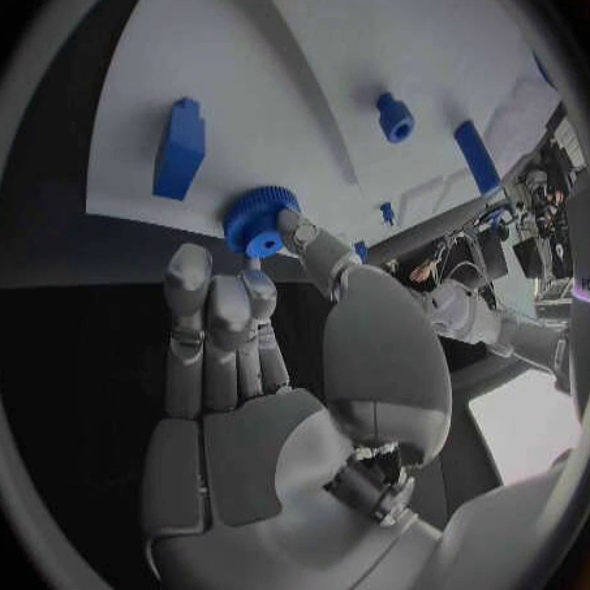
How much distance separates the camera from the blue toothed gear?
114 millimeters
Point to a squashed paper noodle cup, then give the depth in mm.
No squashed paper noodle cup visible
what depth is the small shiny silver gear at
Not in this picture
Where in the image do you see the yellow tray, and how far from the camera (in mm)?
Yellow tray not visible
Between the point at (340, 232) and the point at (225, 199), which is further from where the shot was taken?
The point at (340, 232)
